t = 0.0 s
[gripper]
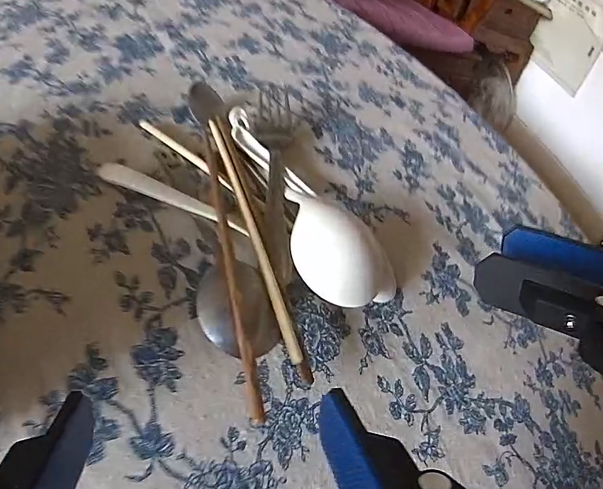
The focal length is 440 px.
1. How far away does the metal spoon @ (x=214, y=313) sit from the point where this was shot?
Roughly 20.6 cm
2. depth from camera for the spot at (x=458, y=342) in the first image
Roughly 25.1 cm
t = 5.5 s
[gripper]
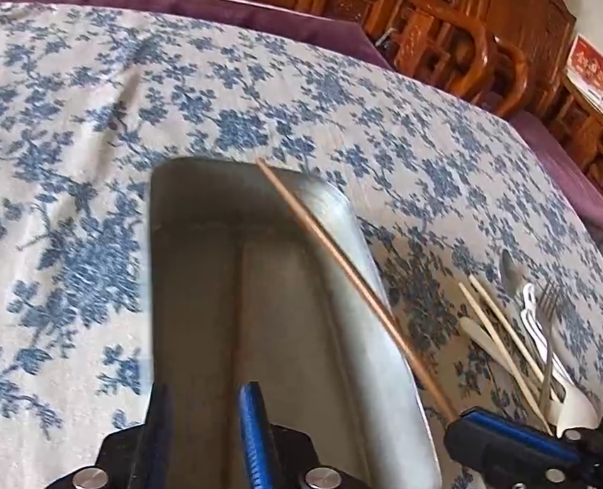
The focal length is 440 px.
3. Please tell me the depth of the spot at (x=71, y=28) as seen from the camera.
Roughly 42.3 cm
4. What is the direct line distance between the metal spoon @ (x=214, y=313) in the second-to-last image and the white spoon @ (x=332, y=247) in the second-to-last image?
Roughly 7.0 cm
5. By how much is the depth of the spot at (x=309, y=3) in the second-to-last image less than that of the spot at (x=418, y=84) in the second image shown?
10.2 cm
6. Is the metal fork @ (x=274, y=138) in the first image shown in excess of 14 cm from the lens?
Yes
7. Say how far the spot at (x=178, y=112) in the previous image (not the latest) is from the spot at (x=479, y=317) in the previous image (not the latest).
Roughly 25.9 cm
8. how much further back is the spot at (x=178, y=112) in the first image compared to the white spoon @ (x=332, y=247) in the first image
Roughly 8.6 cm
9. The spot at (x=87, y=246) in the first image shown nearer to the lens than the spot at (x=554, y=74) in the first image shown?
Yes
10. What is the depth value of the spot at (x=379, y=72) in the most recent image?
Roughly 63.5 cm
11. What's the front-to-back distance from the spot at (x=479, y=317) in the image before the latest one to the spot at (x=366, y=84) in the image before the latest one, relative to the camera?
Roughly 16.3 cm
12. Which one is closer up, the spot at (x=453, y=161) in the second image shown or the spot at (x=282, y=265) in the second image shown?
The spot at (x=282, y=265) in the second image shown
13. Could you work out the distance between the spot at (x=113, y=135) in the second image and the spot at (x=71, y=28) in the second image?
Roughly 24.1 cm
